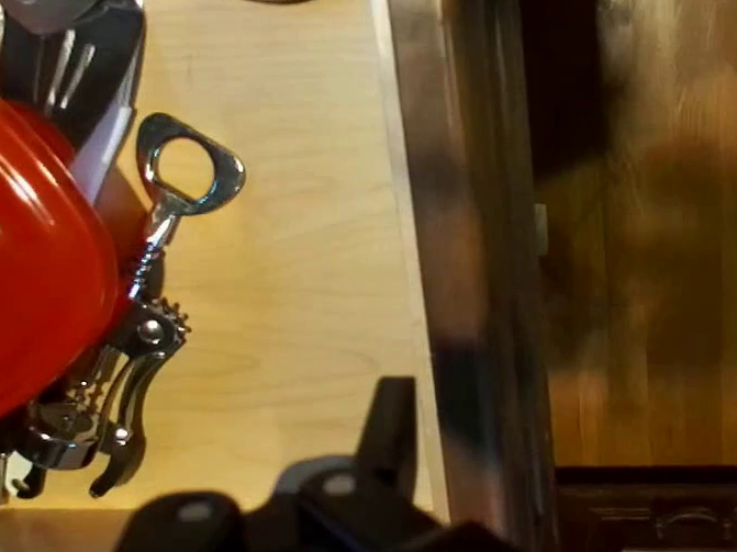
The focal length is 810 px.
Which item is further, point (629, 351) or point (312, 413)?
point (629, 351)

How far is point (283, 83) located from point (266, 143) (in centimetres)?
2.7

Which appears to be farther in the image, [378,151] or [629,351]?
[629,351]

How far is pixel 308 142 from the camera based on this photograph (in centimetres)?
36.2

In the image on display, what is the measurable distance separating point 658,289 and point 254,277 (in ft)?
2.617

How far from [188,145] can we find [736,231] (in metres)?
0.834

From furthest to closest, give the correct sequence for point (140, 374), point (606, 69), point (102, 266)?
point (606, 69) > point (140, 374) > point (102, 266)

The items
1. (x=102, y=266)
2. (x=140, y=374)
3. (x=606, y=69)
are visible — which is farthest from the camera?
(x=606, y=69)

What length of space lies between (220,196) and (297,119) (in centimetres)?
5.1

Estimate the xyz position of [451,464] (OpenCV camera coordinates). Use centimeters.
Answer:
(2.6, 6.0, 25.0)

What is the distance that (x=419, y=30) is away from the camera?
216 mm

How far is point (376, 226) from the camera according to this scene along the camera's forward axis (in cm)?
36.2

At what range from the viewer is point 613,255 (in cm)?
105.7

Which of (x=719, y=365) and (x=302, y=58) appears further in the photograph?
(x=719, y=365)

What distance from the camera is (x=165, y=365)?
40.8cm

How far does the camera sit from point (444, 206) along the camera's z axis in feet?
0.752

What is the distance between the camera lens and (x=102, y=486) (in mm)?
418

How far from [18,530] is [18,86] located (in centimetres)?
21.4

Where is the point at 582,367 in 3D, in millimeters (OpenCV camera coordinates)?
(302, 129, 1106)

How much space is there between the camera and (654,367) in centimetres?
107.5

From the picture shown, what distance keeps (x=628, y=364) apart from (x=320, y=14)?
0.863m

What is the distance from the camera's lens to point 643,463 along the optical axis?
1110 mm

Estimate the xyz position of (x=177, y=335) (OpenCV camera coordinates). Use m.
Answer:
(-0.089, 0.029, 0.395)
